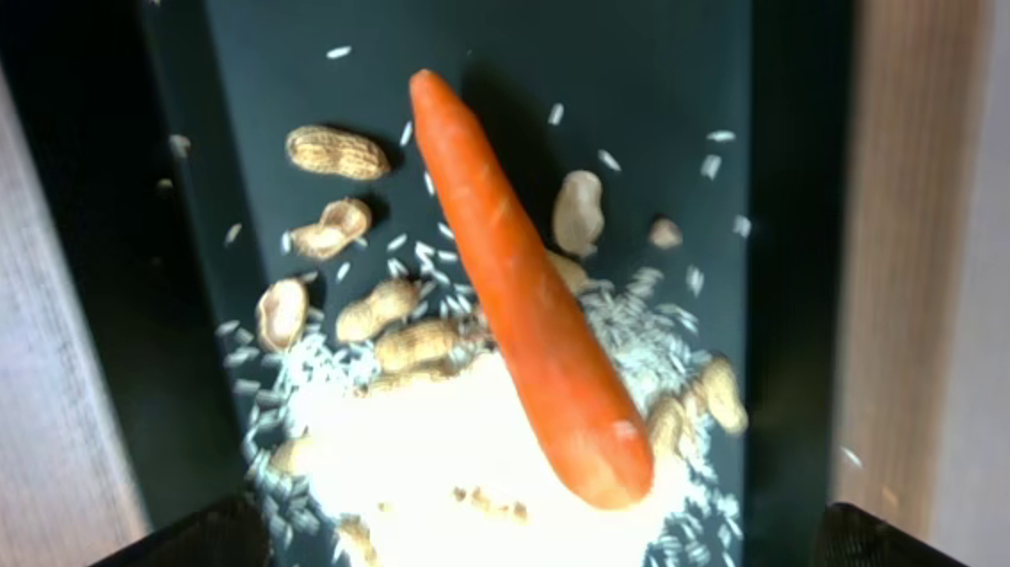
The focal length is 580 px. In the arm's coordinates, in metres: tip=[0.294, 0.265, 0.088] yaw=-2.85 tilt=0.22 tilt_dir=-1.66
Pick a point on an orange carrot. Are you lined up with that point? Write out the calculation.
Orange carrot: pixel (578, 402)
Where the gripper would land: (518, 384)
Gap right in the picture ≈ 0.016 m
Gap up in the picture ≈ -0.005 m
Picture right, in the arm's axes = (cos(yaw), sin(yaw)) = (cos(-2.85), sin(-2.85)) = (-0.958, -0.287)
Picture up, in the arm's axes = (-sin(yaw), cos(yaw)) = (0.287, -0.958)
Move = gap right × picture right + gap up × picture up = 0.016 × (-0.958, -0.287) + (-0.005) × (0.287, -0.958) = (-0.017, 0.000) m
Target = tip + move = (0.294, 0.265) + (-0.017, 0.000) = (0.277, 0.265) m
Length of the move = √((-0.017)² + 0.000²) = 0.017 m
Lined up (within 0.02 m)? 0.017 < 0.02, so yes
